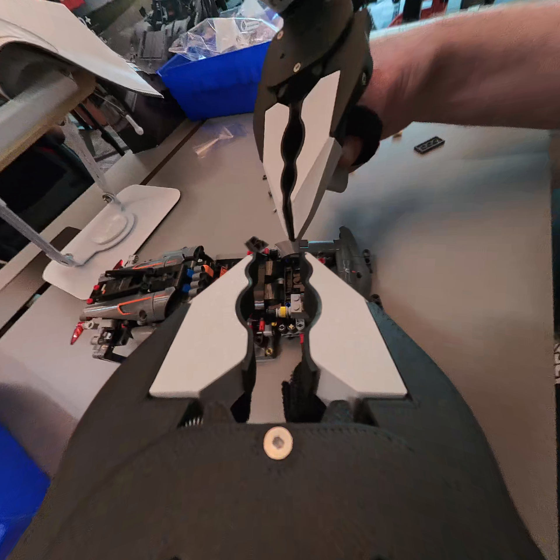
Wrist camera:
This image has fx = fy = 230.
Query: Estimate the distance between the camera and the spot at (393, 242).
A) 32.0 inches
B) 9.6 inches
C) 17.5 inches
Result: B) 9.6 inches
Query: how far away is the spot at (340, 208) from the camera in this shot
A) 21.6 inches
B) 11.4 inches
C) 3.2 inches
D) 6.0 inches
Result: B) 11.4 inches
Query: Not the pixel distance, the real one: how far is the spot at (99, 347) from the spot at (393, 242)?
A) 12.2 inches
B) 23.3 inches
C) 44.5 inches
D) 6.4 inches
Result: A) 12.2 inches
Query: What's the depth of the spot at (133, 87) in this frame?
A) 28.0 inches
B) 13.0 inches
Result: B) 13.0 inches
